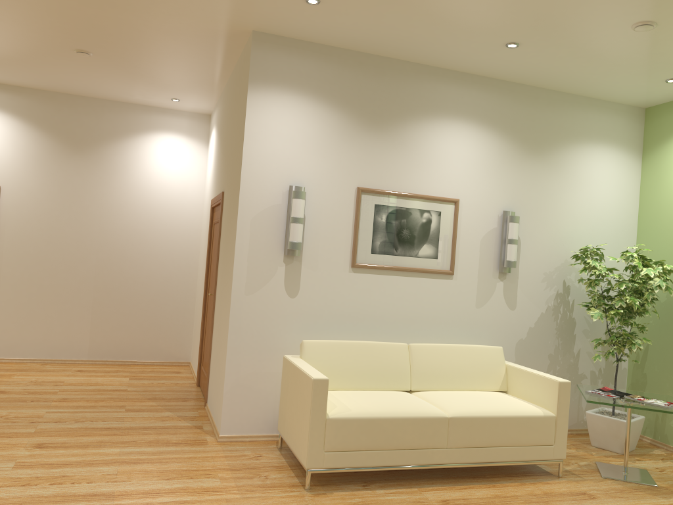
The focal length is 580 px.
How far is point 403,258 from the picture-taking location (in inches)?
204

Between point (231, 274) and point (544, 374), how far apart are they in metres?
2.68

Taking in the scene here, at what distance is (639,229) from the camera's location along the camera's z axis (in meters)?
5.99

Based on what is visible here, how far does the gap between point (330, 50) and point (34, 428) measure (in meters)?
3.93

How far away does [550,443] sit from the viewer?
4.43m

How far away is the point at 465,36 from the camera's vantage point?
4.55 m

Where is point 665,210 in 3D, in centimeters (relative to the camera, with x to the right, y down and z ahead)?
(322, -41, 570)

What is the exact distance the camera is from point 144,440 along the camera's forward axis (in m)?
4.60

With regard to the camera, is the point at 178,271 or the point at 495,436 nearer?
the point at 495,436

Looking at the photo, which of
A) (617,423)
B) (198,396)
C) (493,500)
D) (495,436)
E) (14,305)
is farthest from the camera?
(14,305)

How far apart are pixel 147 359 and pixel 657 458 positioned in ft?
19.1

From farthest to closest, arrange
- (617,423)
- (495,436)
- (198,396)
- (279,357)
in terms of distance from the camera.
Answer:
(198,396), (617,423), (279,357), (495,436)

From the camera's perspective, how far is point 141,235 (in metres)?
7.54

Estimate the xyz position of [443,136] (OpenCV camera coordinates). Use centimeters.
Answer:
(97, -106, 531)

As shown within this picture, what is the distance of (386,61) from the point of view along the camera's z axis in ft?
16.8

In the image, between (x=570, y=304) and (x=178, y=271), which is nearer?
(x=570, y=304)

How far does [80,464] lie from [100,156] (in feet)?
14.7

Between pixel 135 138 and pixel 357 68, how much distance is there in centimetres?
371

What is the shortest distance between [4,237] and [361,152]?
4.72m

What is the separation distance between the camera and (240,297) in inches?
187

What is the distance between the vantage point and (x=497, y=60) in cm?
502

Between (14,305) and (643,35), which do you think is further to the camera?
(14,305)

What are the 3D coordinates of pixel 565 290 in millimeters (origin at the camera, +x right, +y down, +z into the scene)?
(2255, 372, 5738)
